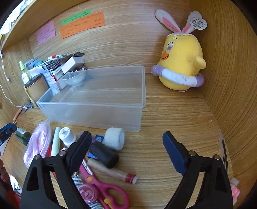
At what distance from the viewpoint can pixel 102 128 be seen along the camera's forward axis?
0.206 m

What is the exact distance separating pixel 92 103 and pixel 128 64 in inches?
10.91

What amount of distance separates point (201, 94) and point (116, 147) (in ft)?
0.983

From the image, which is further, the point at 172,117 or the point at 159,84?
the point at 159,84

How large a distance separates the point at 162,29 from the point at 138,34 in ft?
0.309

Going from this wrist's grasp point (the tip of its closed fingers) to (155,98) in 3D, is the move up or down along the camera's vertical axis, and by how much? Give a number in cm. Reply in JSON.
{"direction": "up", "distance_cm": 5.8}

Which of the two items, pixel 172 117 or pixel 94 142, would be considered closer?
pixel 94 142

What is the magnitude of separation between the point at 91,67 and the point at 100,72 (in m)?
0.149

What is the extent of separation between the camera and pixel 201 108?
0.708ft

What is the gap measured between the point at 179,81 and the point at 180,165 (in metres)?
0.184

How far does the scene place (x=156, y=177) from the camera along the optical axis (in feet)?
0.397

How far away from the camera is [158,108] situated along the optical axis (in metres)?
0.234

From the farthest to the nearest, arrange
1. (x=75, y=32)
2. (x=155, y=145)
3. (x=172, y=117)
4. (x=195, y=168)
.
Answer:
(x=75, y=32) → (x=172, y=117) → (x=155, y=145) → (x=195, y=168)

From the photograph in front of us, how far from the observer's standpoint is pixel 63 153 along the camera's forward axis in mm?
65

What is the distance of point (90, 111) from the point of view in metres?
0.164

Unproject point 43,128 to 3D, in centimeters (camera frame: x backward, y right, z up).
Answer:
(-15.4, -18.0, -4.6)

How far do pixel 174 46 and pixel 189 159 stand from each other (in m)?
0.245

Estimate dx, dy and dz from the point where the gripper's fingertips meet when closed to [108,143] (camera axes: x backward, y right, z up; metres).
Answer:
(-0.016, -0.029, -0.021)

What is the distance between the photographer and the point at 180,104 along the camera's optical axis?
0.775ft

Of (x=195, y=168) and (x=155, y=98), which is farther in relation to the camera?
(x=155, y=98)

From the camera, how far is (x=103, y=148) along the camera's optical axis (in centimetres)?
13.8

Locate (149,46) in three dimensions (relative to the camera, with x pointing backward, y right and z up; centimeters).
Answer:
(-31.1, 8.4, 22.0)

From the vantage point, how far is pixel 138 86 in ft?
0.963

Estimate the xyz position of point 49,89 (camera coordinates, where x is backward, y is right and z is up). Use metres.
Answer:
(-0.213, -0.216, 0.048)

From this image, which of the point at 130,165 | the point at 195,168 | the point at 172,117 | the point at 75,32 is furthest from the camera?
the point at 75,32

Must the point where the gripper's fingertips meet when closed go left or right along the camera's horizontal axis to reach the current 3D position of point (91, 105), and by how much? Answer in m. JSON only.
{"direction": "left", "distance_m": 0.058}

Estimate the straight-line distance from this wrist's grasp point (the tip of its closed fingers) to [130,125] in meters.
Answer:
0.049
